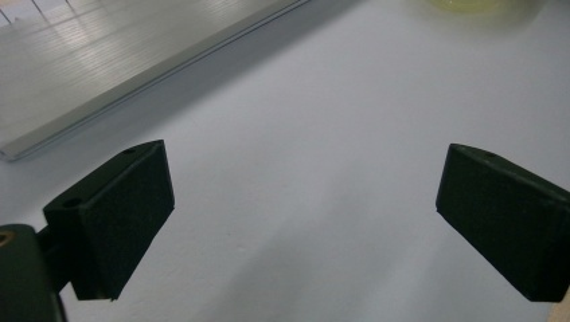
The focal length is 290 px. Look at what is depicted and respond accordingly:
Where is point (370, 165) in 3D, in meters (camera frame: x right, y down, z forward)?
(0.052, 0.003, 0.179)

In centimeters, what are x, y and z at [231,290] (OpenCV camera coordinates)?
(-2.5, 6.1, 13.7)

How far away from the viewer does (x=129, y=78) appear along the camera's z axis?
209mm

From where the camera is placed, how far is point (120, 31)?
0.811ft

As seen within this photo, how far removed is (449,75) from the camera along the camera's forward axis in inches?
9.00

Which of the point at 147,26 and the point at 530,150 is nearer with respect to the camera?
the point at 530,150

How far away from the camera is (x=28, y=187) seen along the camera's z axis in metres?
0.173

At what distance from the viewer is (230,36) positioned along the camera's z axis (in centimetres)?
25.3

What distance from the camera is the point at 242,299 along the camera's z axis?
0.442ft

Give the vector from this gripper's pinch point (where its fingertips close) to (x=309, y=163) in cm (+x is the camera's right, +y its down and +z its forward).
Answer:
(0.5, -0.1, 6.9)

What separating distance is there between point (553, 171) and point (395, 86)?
4.35 inches

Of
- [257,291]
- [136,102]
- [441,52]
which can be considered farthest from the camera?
[441,52]

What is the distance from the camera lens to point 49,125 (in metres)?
0.186

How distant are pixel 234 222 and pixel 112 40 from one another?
0.633 feet

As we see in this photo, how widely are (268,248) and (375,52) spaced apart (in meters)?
0.189

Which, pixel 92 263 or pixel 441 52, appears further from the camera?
pixel 441 52

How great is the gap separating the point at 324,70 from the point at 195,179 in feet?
0.438

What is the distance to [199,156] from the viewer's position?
0.605 feet

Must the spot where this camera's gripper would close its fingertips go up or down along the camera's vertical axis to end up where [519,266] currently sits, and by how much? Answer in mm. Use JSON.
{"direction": "down", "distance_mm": 22}

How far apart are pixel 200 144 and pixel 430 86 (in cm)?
17.5

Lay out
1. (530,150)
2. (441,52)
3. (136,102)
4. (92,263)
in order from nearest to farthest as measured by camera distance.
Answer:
(92,263) → (530,150) → (136,102) → (441,52)

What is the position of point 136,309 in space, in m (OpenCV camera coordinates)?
(-0.068, 0.068, 0.133)

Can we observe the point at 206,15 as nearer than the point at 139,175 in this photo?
No

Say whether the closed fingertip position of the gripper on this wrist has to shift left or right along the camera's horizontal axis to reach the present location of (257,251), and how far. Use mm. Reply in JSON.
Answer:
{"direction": "left", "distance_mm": 24}

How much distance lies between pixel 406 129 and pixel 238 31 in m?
0.166

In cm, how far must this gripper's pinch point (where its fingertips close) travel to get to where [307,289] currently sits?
6.4

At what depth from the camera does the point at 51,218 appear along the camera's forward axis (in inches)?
2.45
